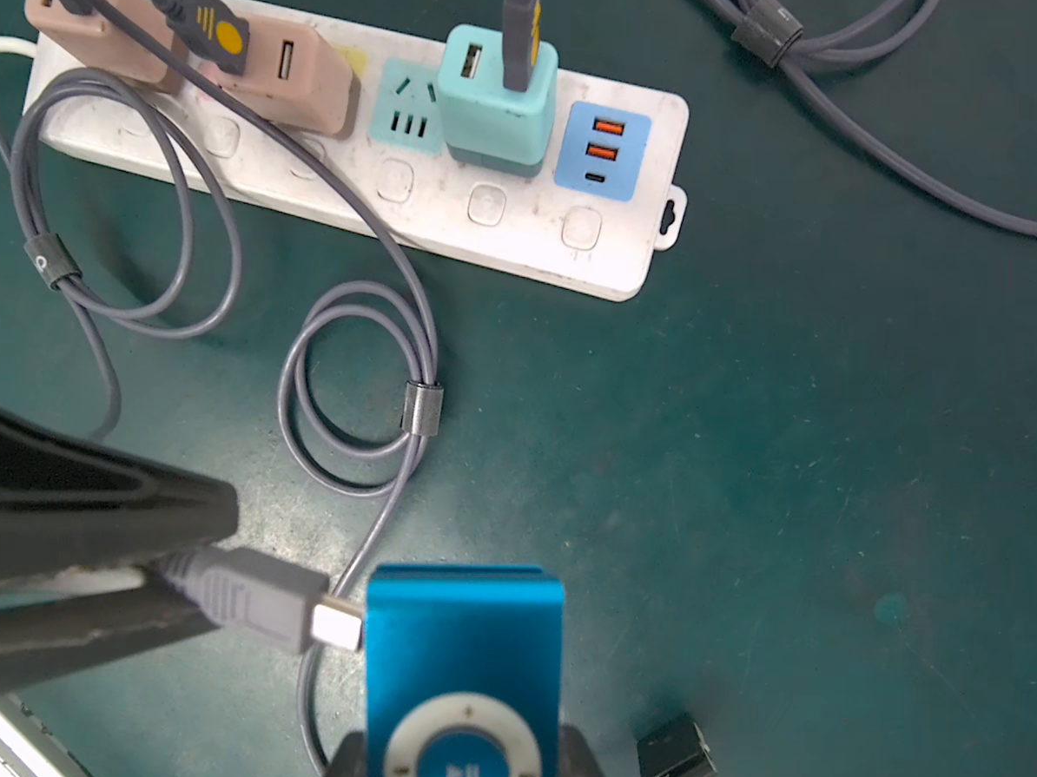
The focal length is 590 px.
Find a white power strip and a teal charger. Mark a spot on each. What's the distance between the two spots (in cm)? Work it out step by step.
White power strip: pixel (532, 227), depth ~ 25.2 cm
Teal charger: pixel (498, 123), depth ~ 21.6 cm
Offset in the image plane ~ 3.0 cm
Depth offset = 25.2 - 21.6 = 3.6 cm
Total distance = sqrt(offset in the image plane**2 + depth offset**2) = sqrt(3.0**2 + 3.6**2) = 4.7 cm
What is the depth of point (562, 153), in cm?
24.8
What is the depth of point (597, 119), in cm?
24.8
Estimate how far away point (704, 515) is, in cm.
27.3
